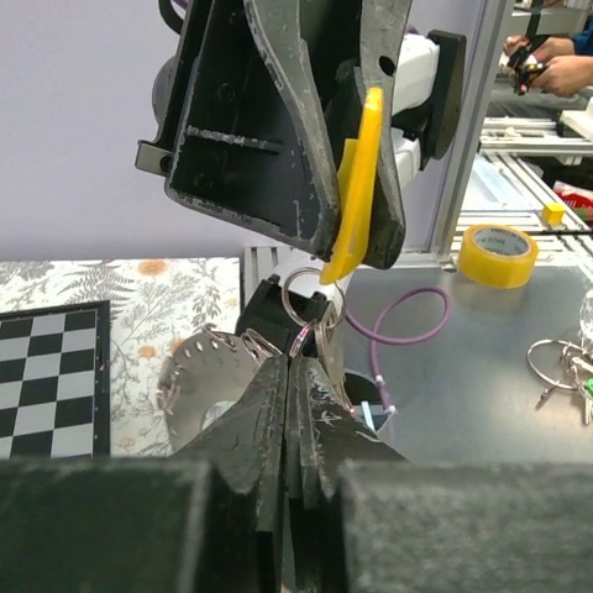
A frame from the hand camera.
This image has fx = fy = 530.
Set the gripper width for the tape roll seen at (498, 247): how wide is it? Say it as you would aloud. four inches
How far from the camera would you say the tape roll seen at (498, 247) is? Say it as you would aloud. thirty inches
